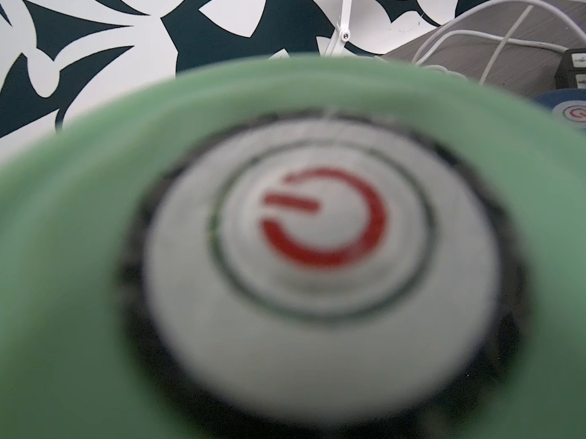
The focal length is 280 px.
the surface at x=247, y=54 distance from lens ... 0.497 m
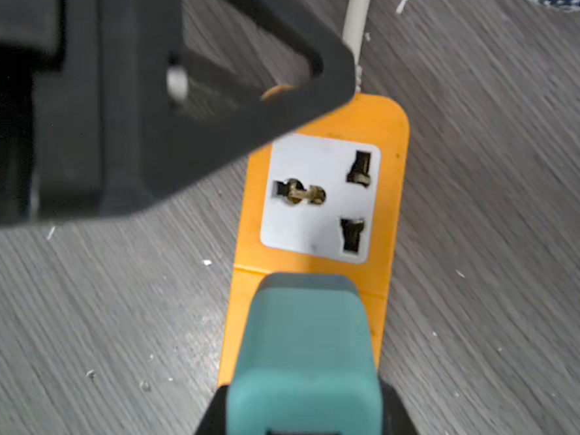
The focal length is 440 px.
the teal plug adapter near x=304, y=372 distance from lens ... 0.077 m
